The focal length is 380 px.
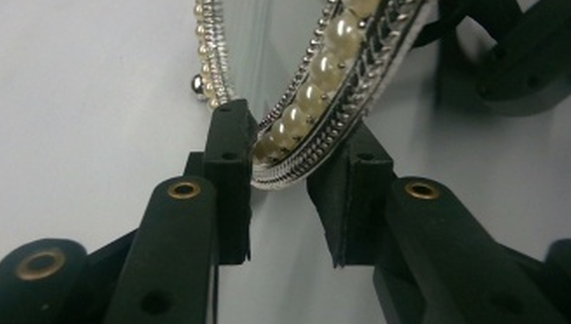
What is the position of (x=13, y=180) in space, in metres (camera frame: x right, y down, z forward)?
(-0.127, 0.009, 0.166)

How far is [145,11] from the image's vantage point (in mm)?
215

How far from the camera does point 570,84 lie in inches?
4.09

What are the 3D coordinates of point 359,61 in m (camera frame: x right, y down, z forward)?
(0.013, -0.018, 0.069)

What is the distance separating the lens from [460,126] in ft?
0.48

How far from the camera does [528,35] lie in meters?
0.10

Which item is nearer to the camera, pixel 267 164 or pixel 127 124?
pixel 267 164

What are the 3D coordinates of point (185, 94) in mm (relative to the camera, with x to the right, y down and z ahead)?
(-48, -32, 176)

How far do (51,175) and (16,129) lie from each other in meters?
0.04

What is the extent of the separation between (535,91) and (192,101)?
130mm

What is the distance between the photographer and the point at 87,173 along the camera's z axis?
0.16 meters

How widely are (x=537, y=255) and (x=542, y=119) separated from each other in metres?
0.05

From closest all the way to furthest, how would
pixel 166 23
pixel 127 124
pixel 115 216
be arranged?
pixel 115 216
pixel 127 124
pixel 166 23

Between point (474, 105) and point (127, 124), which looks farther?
point (127, 124)

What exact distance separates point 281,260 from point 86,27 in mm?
186

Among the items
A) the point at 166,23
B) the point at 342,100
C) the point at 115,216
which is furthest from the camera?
the point at 166,23

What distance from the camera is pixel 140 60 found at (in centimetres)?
19.4

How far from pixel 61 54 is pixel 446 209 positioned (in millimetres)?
221

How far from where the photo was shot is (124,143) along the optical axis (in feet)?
0.55

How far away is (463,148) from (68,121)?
177 millimetres

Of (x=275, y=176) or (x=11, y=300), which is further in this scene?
(x=275, y=176)

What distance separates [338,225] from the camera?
0.08m

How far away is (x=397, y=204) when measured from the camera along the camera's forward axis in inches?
2.75
